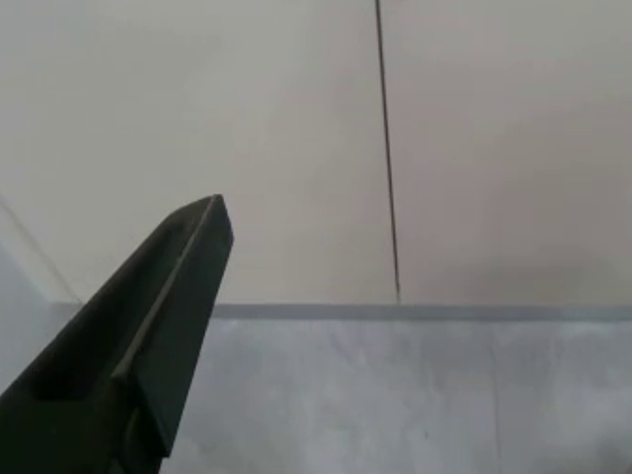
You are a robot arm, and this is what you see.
Tell me the distance from the camera to the double cabinet doors at x=377, y=101.
around 49.5 cm
What's the distance from my viewpoint to point x=211, y=163?
around 57.9 cm
How far into the scene is point x=237, y=96, counting from the camera?
around 51.6 cm
What depth would a depth sensor at the camera report for point x=308, y=120?
around 52.2 cm
camera distance: point x=239, y=45 less than point x=424, y=370? True or false?
true
whether point x=442, y=267 is farther from the viewer than point x=494, y=62
True or false?
true
Distance of the double cabinet doors at x=377, y=101 relative to point x=424, y=370?
around 41.1 cm
